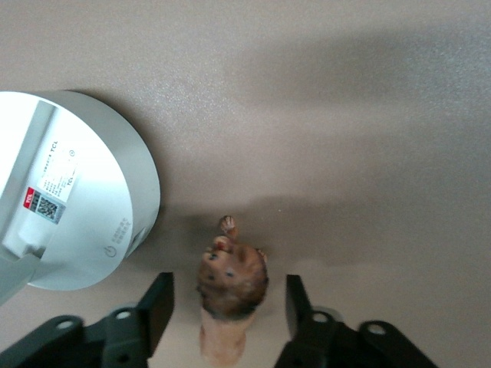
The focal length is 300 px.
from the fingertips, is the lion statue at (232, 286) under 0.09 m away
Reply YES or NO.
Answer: YES.
